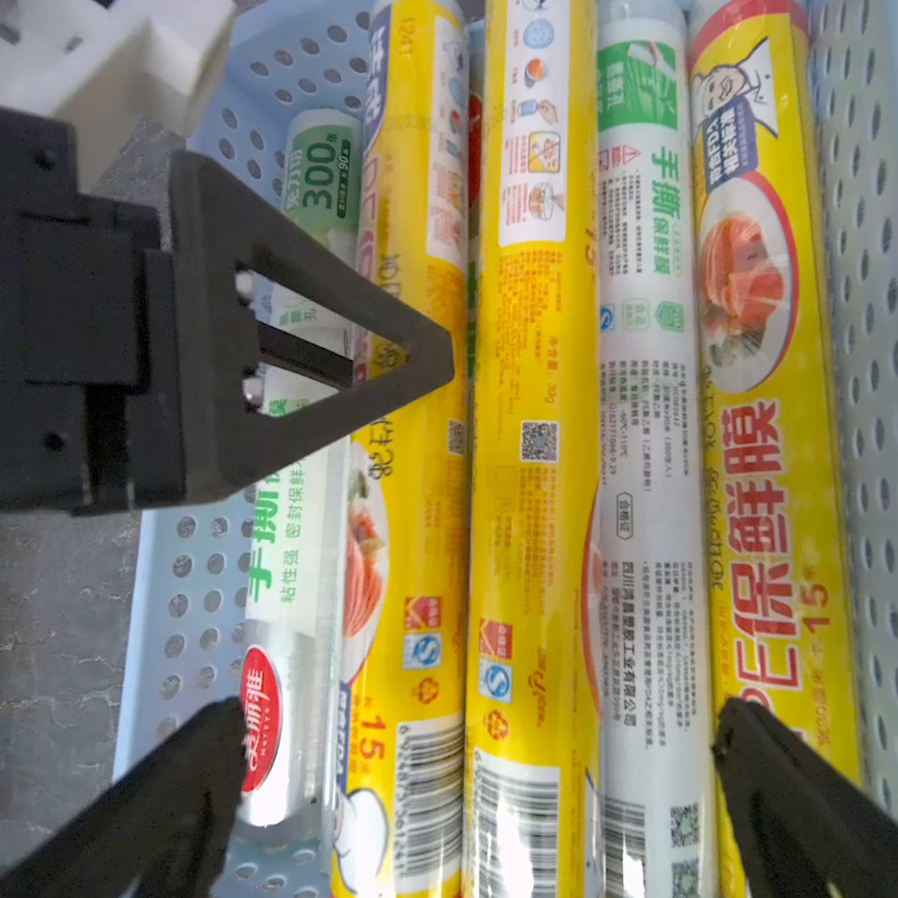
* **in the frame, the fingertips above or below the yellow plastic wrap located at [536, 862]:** above
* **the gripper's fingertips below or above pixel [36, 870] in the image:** above
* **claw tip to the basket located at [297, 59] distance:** 0.26 meters
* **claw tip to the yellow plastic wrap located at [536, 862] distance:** 0.06 meters
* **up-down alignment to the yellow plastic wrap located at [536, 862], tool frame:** 0.06 meters down
